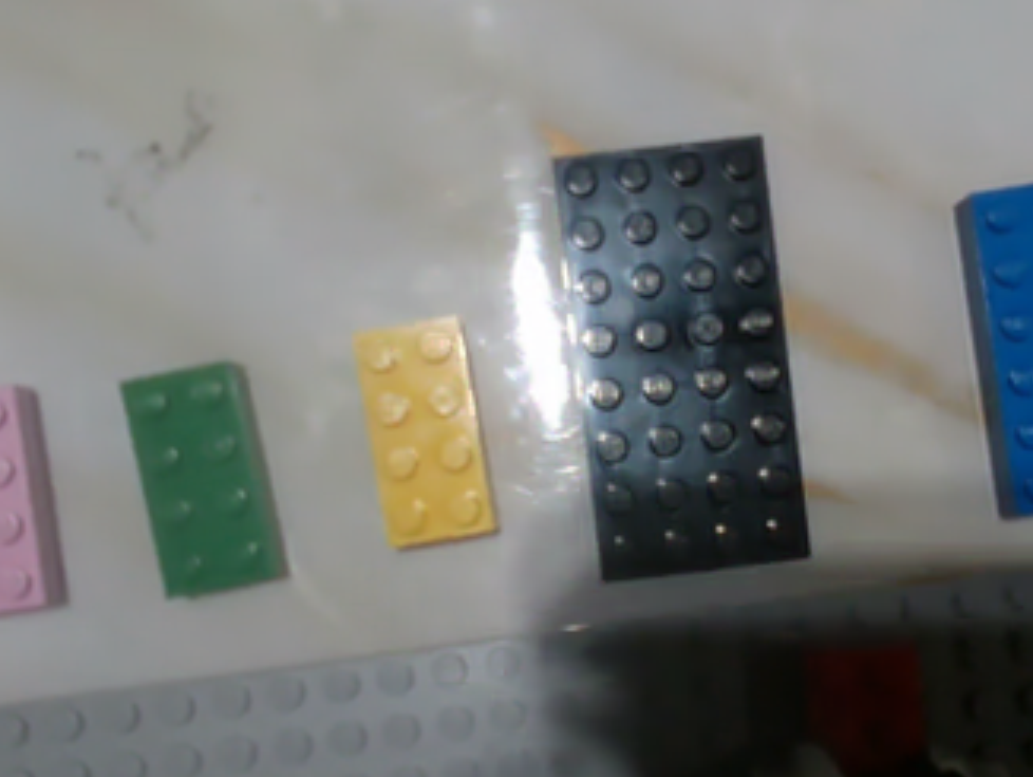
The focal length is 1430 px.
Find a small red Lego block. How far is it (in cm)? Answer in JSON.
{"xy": [869, 724], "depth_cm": 21.5}
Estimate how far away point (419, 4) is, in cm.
21.7
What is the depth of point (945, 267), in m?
0.22
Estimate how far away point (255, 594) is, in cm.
21.5
